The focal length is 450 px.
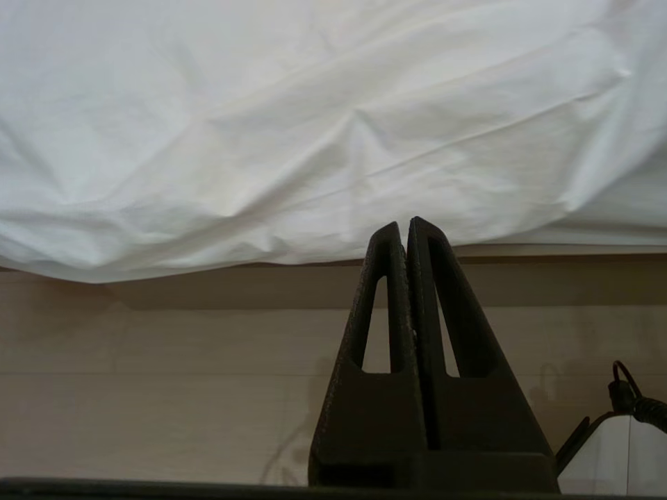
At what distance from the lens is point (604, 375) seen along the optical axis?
0.75m

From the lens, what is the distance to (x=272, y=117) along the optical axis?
13.28 inches

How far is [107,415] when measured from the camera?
2.736 ft

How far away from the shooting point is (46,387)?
34.76 inches

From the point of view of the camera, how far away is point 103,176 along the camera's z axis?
37.5 centimetres

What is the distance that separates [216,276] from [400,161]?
64.6 cm

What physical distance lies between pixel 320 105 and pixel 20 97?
0.26 m

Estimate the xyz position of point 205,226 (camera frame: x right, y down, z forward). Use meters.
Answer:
(-0.093, -0.018, 0.340)

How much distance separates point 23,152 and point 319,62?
255 millimetres

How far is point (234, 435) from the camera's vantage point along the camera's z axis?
78.1 cm

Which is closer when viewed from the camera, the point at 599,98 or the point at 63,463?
the point at 599,98

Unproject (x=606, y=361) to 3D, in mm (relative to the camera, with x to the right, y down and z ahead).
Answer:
(484, 197, 762)

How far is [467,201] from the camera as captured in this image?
0.32 metres

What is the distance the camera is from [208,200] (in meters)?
0.33

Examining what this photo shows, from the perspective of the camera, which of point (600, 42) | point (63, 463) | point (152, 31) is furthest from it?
point (63, 463)

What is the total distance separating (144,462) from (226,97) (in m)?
0.68

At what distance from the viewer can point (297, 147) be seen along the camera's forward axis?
0.34 meters

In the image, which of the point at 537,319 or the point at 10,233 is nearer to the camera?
the point at 10,233

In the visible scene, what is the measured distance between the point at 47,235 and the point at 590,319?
2.747 ft

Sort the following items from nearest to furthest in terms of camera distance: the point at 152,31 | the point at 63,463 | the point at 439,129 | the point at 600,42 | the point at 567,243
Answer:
the point at 600,42
the point at 439,129
the point at 152,31
the point at 567,243
the point at 63,463

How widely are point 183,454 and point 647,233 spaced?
76.3cm

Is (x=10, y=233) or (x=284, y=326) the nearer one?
(x=10, y=233)

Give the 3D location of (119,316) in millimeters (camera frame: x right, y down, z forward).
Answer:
(-435, 136, 949)
